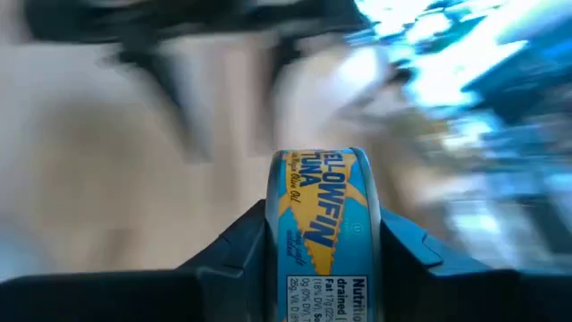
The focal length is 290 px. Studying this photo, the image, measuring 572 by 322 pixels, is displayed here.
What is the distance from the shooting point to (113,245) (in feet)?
0.563

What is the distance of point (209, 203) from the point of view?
223 mm

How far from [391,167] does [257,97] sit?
0.171 metres

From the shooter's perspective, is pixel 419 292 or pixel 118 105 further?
pixel 118 105

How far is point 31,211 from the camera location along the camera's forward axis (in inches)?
6.15

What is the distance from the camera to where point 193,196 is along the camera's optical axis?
0.715 ft

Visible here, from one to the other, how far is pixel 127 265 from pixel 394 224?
16.0 cm

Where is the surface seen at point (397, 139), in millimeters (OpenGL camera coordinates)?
(132, 27, -365)

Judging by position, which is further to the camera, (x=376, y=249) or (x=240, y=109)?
(x=240, y=109)

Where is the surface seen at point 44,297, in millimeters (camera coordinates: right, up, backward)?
(-30, -16, -35)

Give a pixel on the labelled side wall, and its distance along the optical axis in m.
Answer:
(312, 201), 0.085 m

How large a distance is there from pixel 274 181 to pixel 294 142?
233 millimetres

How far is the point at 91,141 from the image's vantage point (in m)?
0.192

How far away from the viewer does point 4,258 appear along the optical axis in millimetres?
141

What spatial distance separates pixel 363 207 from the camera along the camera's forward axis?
8.4 cm

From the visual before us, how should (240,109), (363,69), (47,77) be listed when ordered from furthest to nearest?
(363,69), (240,109), (47,77)

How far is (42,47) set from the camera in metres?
0.203

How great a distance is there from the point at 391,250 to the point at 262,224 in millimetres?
35

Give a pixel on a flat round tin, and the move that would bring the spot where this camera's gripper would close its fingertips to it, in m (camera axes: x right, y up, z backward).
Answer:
[323,219], offset (-0.002, 0.002, 0.027)
